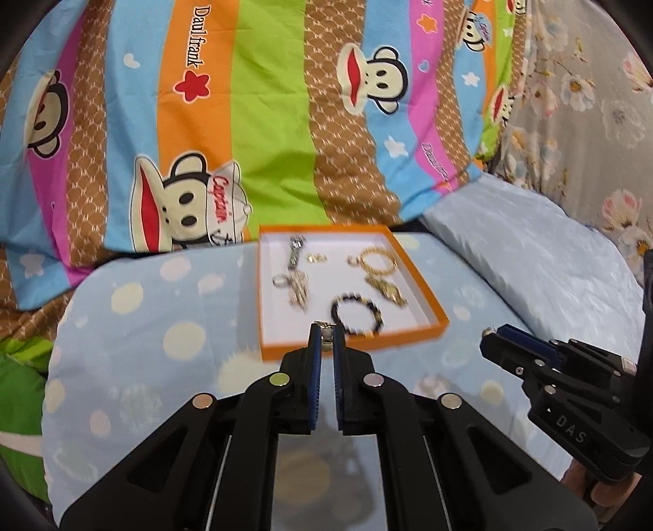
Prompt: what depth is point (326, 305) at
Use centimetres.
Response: 29.7 centimetres.

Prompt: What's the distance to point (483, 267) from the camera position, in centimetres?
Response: 36.8 centimetres.

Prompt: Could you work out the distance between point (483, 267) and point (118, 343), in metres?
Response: 0.532 metres.

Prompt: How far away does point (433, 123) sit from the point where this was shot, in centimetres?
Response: 57.0 centimetres.

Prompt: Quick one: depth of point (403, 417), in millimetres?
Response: 58 millimetres.

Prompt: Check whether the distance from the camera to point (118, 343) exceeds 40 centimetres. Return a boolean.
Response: False

